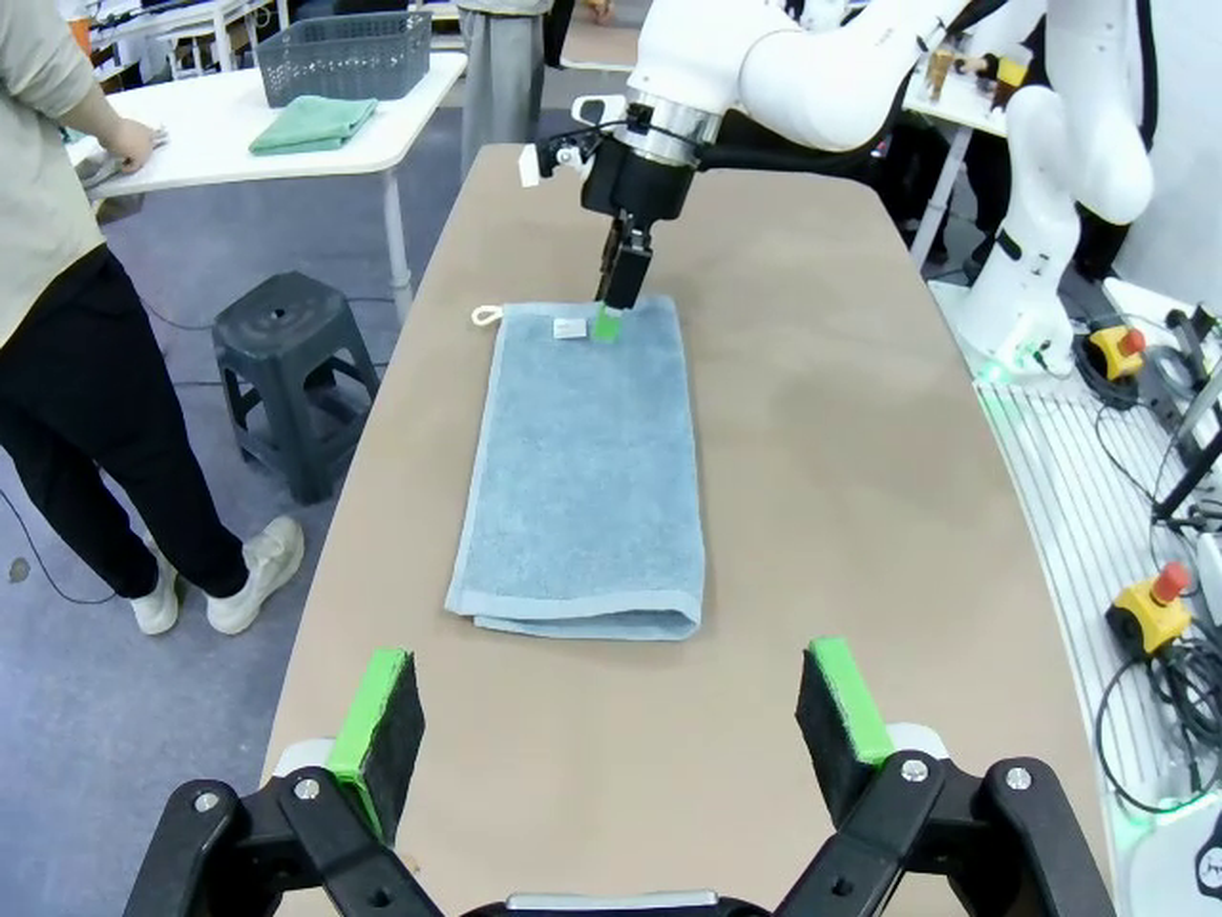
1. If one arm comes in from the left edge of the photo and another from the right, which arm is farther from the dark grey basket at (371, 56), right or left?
Right.
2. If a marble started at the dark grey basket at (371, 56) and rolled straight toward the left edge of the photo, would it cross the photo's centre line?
No.
